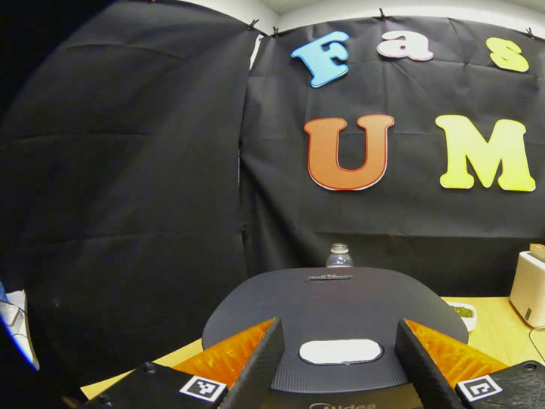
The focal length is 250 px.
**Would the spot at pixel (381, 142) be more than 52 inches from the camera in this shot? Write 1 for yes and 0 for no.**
0

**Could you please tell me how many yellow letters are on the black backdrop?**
Two

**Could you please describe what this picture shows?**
A dark rounded appliance sits between two gripper fingers on a wooden surface, with a bottle behind it and colourful letters on a black curtain in the background.

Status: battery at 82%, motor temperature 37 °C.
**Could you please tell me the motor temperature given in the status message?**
37 °C

